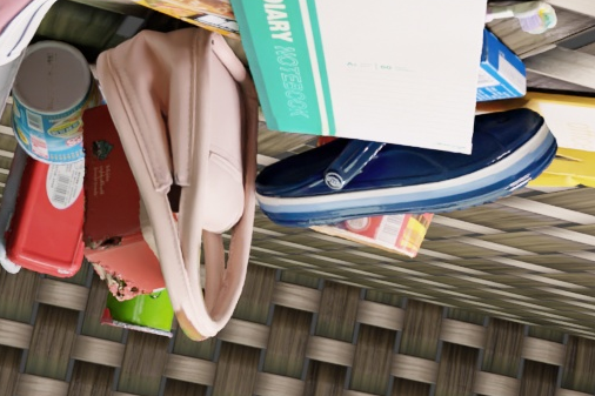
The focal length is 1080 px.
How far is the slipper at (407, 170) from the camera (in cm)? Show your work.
Edge pixels: (258, 198), (558, 147)
True size across the line of sight: about 24.2 cm
Size in the image = sqrt((558 - 258)^2 + (198 - 147)^2) = 304 px
Depth = focal length * true size / size in the image = 1080 * 24.2 / 304 = 86.0 cm
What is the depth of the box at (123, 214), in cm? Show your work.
Edge pixels: (85, 111), (138, 295)
True size across the line of sight: about 16.4 cm
Size in the image = sqrt((138 - 85)^2 + (295 - 111)^2) = 191 px
Depth = focal length * true size / size in the image = 1080 * 16.4 / 191 = 92.7 cm
